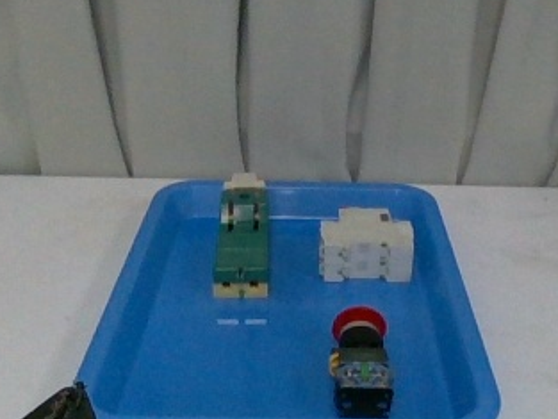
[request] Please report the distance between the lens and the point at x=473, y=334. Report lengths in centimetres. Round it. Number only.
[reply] 49
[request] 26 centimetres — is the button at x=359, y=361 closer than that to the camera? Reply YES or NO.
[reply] NO.
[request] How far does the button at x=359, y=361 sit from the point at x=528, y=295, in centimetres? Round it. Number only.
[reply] 20
